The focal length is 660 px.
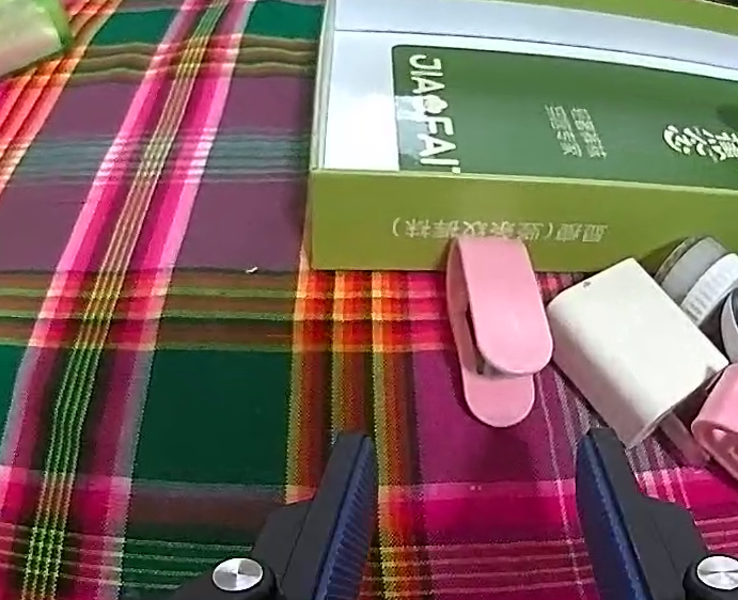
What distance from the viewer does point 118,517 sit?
13.6 centimetres

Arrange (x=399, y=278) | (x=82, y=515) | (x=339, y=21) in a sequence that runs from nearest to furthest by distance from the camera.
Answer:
(x=82, y=515)
(x=399, y=278)
(x=339, y=21)

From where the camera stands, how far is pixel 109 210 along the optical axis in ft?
0.653

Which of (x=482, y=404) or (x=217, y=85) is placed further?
(x=217, y=85)

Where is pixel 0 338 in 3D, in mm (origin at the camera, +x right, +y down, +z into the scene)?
(-105, 11, 165)

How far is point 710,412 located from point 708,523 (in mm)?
31

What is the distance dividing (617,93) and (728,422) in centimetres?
17.5

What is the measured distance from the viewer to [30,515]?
134 millimetres

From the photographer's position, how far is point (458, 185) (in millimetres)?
159

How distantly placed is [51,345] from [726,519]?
0.179m

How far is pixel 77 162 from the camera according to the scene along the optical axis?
0.700 feet

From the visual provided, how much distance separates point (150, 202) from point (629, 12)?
22.0 cm

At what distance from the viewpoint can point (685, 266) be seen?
160 millimetres

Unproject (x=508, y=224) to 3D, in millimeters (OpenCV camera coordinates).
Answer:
(36, -20, 169)

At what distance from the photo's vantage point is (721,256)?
6.22 inches

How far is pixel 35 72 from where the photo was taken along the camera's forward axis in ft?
0.832

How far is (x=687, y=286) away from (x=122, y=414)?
14.8 cm

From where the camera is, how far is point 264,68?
0.827 ft

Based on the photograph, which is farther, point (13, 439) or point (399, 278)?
point (399, 278)

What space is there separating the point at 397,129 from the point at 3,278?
141 millimetres

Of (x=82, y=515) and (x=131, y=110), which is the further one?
(x=131, y=110)

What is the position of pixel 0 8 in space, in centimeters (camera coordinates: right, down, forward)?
(-15.9, -11.7, 22.5)

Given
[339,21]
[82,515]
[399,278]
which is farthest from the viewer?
[339,21]
